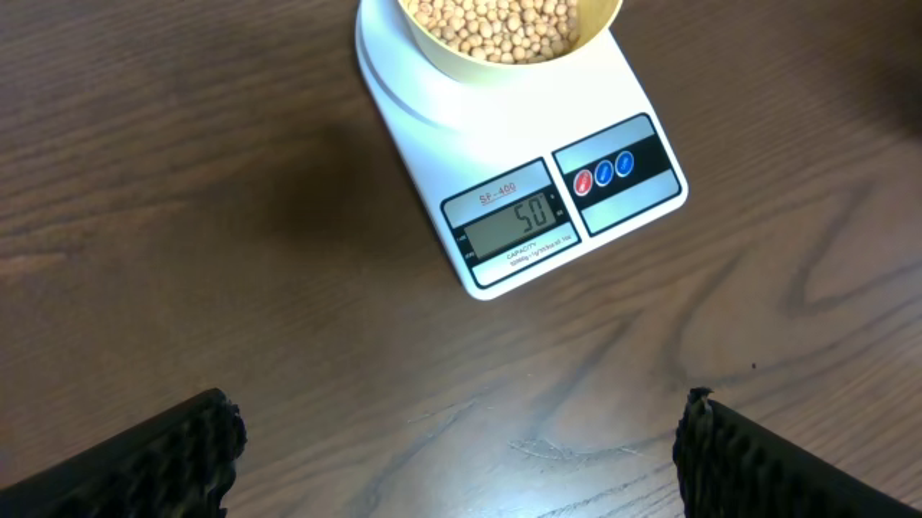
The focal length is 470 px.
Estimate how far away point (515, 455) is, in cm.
26.5
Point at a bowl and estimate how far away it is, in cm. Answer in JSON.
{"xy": [471, 71], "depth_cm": 22.6}
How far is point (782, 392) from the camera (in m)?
0.285
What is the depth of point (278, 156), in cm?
28.4
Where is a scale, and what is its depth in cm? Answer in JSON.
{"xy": [542, 164], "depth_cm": 27.3}
